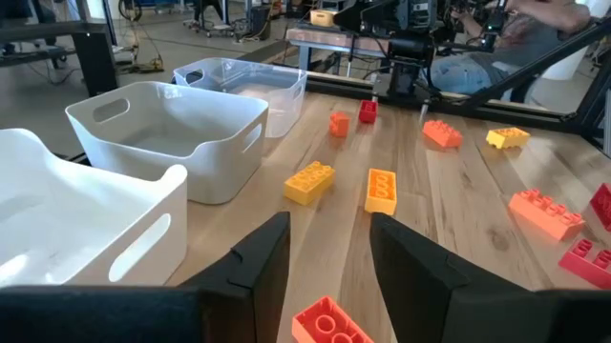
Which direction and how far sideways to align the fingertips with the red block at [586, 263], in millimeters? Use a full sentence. Laterally, the red block at [586, 263] lies away from the gripper tips by 243 mm right.
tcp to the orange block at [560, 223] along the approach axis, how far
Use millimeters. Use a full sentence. The fingertips would draw even with the orange block at [560, 223] after a forward move of 194 mm.
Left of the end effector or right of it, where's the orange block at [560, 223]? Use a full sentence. To bring the tool in line with the orange block at [560, 223], nudge it right.
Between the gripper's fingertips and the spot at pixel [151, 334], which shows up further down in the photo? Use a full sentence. The spot at pixel [151, 334] is further down in the photo.
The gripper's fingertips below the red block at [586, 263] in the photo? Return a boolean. False.
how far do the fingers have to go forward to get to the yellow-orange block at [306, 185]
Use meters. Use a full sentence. Moving straight along its axis, the tool tip reaches the level of the yellow-orange block at [306, 185] after 0.225 m.
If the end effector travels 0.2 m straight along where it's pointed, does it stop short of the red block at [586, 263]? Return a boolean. False
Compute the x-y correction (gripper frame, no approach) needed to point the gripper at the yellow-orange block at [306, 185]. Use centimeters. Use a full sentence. Aligning the claw with the yellow-orange block at [306, 185] in the gripper's frame takes 1.2 cm left and 7.5 cm down.
